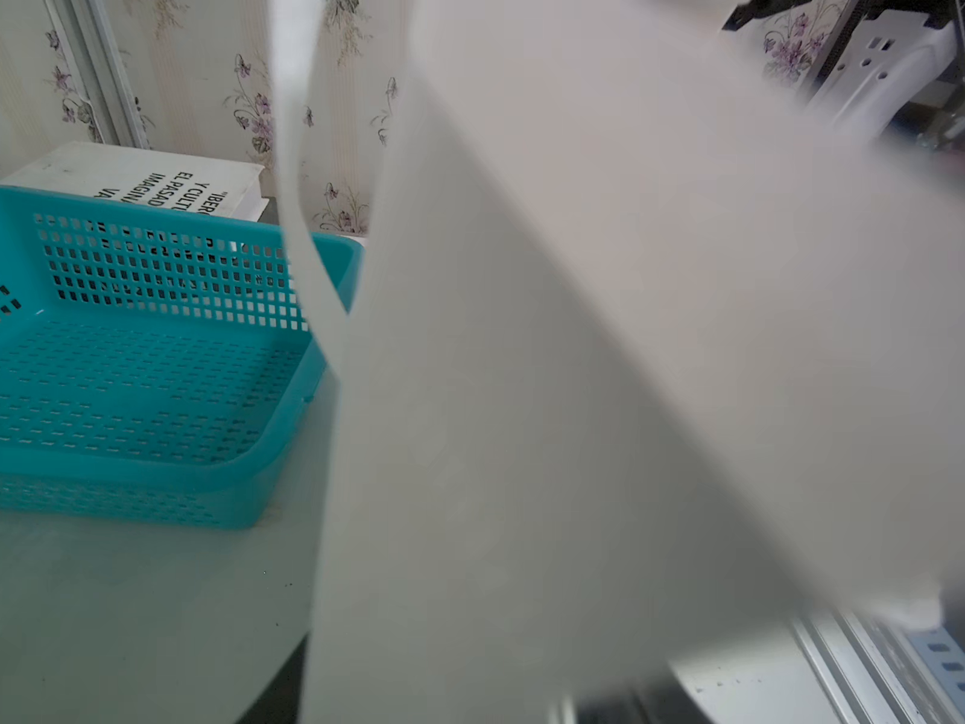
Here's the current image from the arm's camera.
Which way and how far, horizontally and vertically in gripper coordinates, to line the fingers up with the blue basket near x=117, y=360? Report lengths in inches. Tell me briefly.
Move 12.9 in to the left and 3.2 in down.
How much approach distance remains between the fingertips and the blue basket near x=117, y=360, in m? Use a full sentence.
In the gripper's forward direction, the gap from the tips to the blue basket near x=117, y=360 measures 0.267 m.
